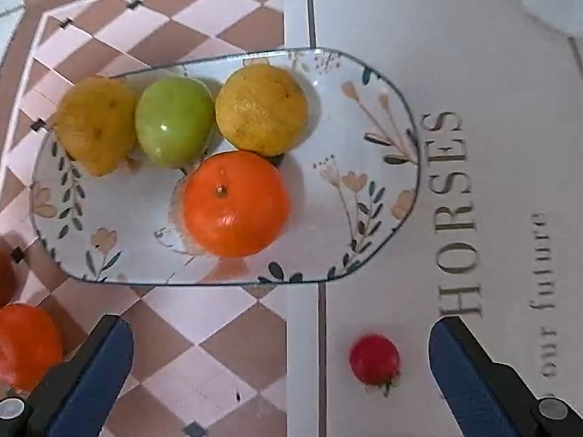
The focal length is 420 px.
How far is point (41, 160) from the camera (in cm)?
29.3
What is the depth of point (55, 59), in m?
0.360
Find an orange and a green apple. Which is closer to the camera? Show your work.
Orange: pixel (236, 203), depth ≈ 22.9 cm
Green apple: pixel (175, 120), depth ≈ 25.2 cm
Compare the depths: 22.9 < 25.2
Closer to the camera: orange
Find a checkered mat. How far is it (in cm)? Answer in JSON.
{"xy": [173, 358], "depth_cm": 26.5}
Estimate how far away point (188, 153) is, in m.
0.263
